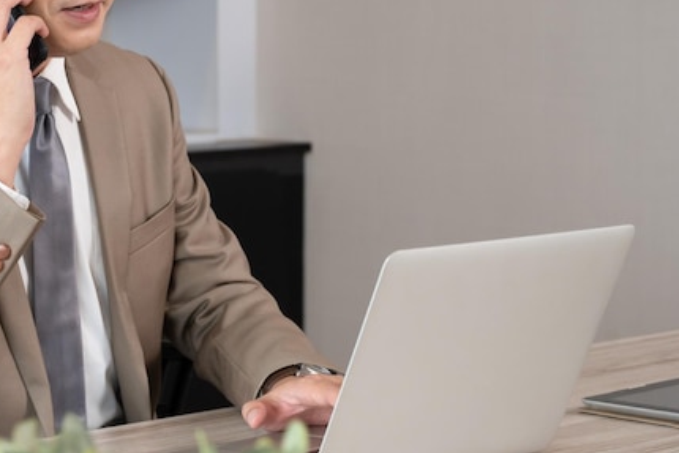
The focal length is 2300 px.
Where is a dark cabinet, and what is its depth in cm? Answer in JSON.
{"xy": [262, 235], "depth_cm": 480.7}
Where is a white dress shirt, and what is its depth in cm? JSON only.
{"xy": [84, 245], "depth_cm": 278.5}
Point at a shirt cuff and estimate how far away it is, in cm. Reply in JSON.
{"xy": [0, 185], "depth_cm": 252.4}
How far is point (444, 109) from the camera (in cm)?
444.4
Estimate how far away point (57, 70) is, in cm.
282.7
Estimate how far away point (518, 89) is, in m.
4.258
